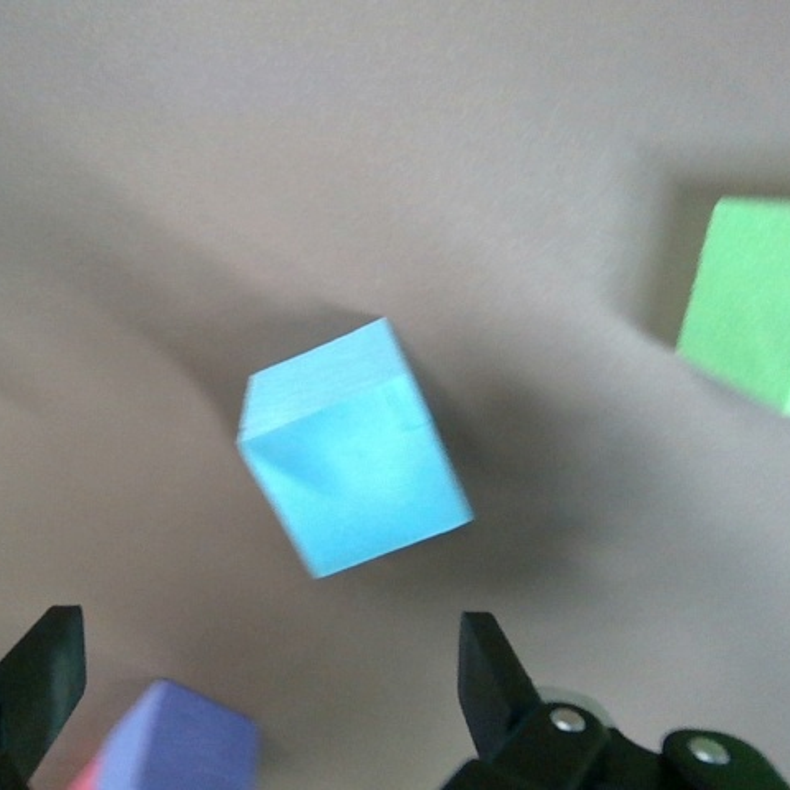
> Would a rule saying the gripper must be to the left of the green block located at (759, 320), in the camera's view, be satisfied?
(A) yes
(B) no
A
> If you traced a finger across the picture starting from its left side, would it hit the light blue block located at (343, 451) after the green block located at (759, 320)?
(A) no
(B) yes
A
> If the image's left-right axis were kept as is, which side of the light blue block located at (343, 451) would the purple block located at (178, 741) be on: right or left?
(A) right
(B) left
B
